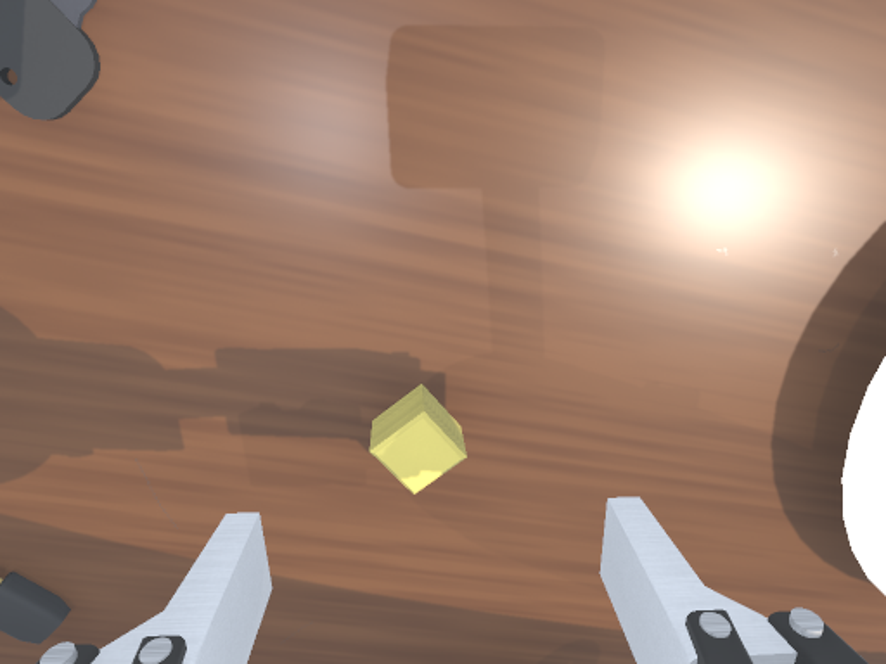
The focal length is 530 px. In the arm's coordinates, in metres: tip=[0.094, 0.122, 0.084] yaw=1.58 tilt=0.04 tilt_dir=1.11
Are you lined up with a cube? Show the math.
Cube: pixel (417, 440)
Spot straight below the gripper: (428, 452)
Offset right in the picture: about -0.003 m
Offset up in the picture: about 0.005 m
Picture right, in the arm's axes = (cos(yaw), sin(yaw)) = (cos(1.58), sin(1.58)) = (-0.009, 1.000)
Picture up, in the arm's axes = (-sin(yaw), cos(yaw)) = (-1.000, -0.009)
Move = offset right * picture right + offset up * picture up = -0.003 * (-0.009, 1.000) + 0.005 * (-1.000, -0.009) = (-0.005, -0.003) m
Goal = tip + move = (0.094, 0.122) + (-0.005, -0.003) = (0.089, 0.119) m
Length of the move = sqrt((-0.005)^2 + (-0.003)^2) = 0.006 m
Lined up (within 0.02 m)? 0.006 < 0.02, so yes
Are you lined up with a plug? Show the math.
Plug: pixel (30, 609)
Spot straight below the gripper: (428, 452)
Offset right in the picture: about -0.140 m
Offset up in the picture: about -0.062 m
Picture right, in the arm's axes = (cos(yaw), sin(yaw)) = (cos(1.58), sin(1.58)) = (-0.009, 1.000)
Picture up, in the arm's axes = (-sin(yaw), cos(yaw)) = (-1.000, -0.009)
Move = offset right * picture right + offset up * picture up = -0.140 * (-0.009, 1.000) + (-0.062) * (-1.000, -0.009) = (0.063, -0.139) m
Goal = tip + move = (0.094, 0.122) + (0.063, -0.139) = (0.157, -0.017) m
Length of the move = sqrt(0.063^2 + (-0.139)^2) = 0.153 m
Lined up (within 0.02 m)? 0.153 >= 0.02, so no
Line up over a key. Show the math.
Key: pixel (45, 56)
Spot straight below the gripper: (428, 452)
Offset right in the picture: about -0.091 m
Offset up in the picture: about 0.110 m
Picture right, in the arm's axes = (cos(yaw), sin(yaw)) = (cos(1.58), sin(1.58)) = (-0.009, 1.000)
Picture up, in the arm's axes = (-sin(yaw), cos(yaw)) = (-1.000, -0.009)
Move = offset right * picture right + offset up * picture up = -0.091 * (-0.009, 1.000) + 0.110 * (-1.000, -0.009) = (-0.109, -0.092) m
Goal = tip + move = (0.094, 0.122) + (-0.109, -0.092) = (-0.015, 0.030) m
Length of the move = sqrt((-0.109)^2 + (-0.092)^2) = 0.143 m
Lined up to begin with (within 0.02 m)? 0.143 >= 0.02, so no
